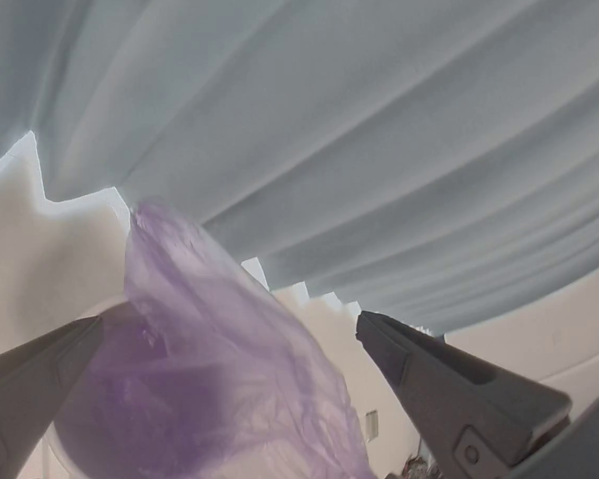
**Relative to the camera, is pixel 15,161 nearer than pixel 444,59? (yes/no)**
No.

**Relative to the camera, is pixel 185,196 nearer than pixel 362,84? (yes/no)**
No.

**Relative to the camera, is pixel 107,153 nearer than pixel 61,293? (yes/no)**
Yes.

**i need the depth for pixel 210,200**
33.1 cm.

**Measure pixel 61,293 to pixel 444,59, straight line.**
61.1 cm.

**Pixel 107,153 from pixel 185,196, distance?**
13.2 cm.

